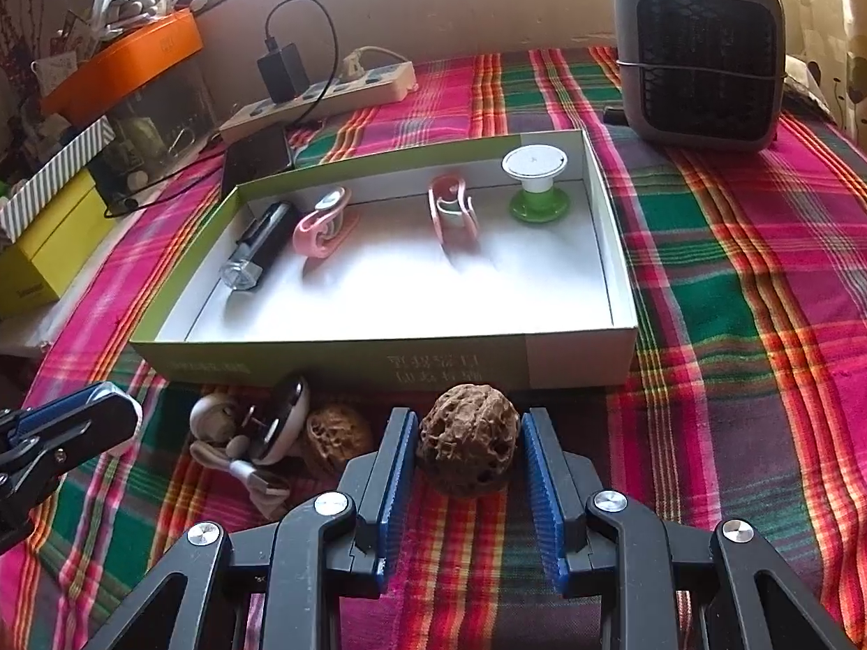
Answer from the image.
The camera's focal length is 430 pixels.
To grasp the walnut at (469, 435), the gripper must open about 2.5 centimetres.
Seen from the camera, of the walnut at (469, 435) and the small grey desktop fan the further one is the small grey desktop fan.
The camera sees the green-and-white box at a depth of 19.0 centimetres.
